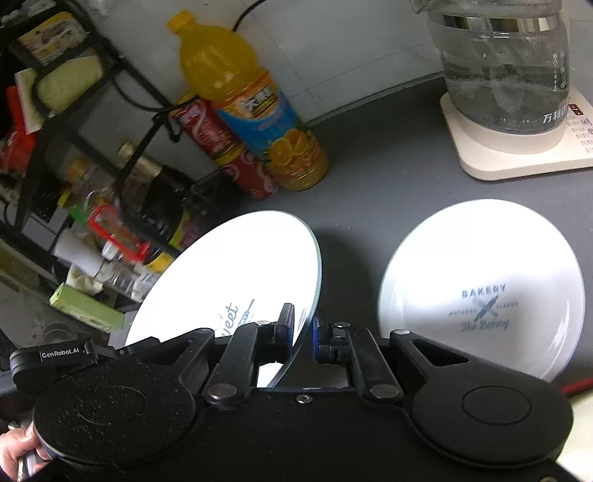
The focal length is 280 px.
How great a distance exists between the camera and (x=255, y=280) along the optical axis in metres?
0.209

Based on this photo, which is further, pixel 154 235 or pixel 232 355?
pixel 154 235

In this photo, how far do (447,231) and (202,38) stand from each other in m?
0.313

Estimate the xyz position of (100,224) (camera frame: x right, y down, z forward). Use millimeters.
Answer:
(-247, -26, 267)

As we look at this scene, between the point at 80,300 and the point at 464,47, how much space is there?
70.3cm

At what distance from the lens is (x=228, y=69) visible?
0.789 feet

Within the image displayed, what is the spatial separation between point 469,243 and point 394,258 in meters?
0.070

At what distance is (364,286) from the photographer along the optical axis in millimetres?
265

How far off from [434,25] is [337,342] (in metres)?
0.261

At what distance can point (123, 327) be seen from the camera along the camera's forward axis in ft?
1.608

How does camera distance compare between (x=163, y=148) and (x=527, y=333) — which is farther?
(x=163, y=148)

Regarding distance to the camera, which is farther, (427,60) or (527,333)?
(427,60)

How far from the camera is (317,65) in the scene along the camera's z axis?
0.313m

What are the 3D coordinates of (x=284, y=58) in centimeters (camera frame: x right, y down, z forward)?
(-2.6, -24.9, 30.5)

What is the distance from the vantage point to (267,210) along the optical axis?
41.2 cm

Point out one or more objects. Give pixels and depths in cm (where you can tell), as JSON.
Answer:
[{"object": "grey tabletop", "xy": [377, 156], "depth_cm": 34.6}, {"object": "glass kettle", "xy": [504, 70]}, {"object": "orange juice bottle", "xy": [256, 108], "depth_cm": 27.7}]

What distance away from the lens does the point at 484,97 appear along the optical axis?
0.600 feet

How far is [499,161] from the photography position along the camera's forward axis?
0.217 m
